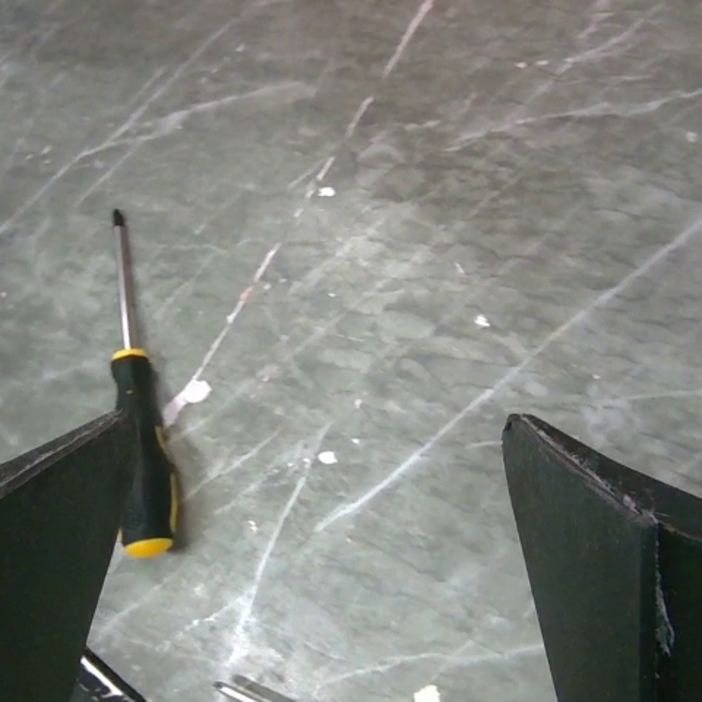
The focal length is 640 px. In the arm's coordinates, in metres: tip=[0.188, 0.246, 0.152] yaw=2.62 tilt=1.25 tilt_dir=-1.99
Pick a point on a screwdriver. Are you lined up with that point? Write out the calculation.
Screwdriver: at (149, 515)
Where the gripper would land if lowered vertically: (432, 502)
Error right in the image ~ -0.121 m
Error up in the image ~ -0.005 m
Image right, in the arm's axes = (cos(yaw), sin(yaw)) = (cos(2.62), sin(2.62)) = (-0.867, 0.498)
Image up, in the arm's axes = (-sin(yaw), cos(yaw)) = (-0.498, -0.867)
Move = error right * image right + error up * image up = -0.121 * (-0.867, 0.498) + (-0.005) * (-0.498, -0.867) = (0.107, -0.056) m
Goal = tip + move = (0.188, 0.246) + (0.107, -0.056) = (0.295, 0.190) m
Distance to move = sqrt(0.107**2 + (-0.056)**2) = 0.121 m
Lined up (within 0.02 m)? 0.121 >= 0.02, so no
